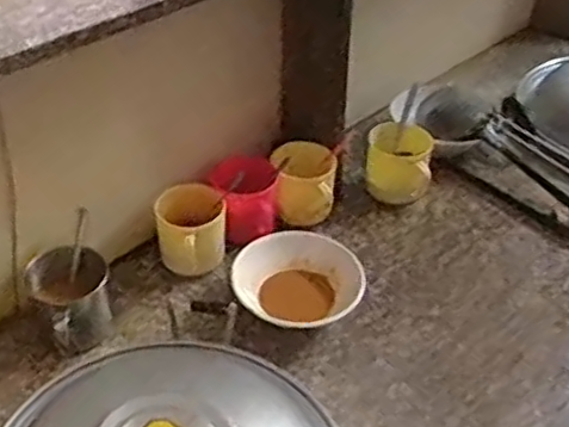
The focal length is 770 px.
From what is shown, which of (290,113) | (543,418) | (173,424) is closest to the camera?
(173,424)

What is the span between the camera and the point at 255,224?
1092mm

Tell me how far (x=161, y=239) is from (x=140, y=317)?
11.2 cm

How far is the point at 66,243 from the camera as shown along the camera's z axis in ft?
3.199

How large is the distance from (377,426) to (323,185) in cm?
38.2

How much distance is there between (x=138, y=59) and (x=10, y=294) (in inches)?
13.47

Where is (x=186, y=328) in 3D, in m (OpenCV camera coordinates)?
(-0.131, 0.153, 1.031)

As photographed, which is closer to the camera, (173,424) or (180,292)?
(173,424)

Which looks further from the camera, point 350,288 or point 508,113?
point 508,113

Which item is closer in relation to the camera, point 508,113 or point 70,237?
point 70,237

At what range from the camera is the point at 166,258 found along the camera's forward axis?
108.3 centimetres

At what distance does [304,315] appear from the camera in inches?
41.30

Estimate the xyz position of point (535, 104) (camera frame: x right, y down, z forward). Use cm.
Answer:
(42.6, -18.7, 133.2)

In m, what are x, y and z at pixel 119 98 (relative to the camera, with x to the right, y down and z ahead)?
(-0.213, -0.149, 0.982)

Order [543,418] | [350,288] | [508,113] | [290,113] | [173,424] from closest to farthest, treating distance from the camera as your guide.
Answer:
[173,424] → [543,418] → [350,288] → [290,113] → [508,113]

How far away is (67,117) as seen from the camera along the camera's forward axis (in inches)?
37.04

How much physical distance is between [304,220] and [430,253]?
0.192 meters

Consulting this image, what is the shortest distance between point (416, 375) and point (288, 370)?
159 millimetres

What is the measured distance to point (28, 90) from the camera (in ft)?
2.897

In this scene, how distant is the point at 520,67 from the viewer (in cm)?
187.4

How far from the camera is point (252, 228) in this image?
1.092 m

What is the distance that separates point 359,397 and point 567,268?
393mm

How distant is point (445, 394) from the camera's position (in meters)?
0.954
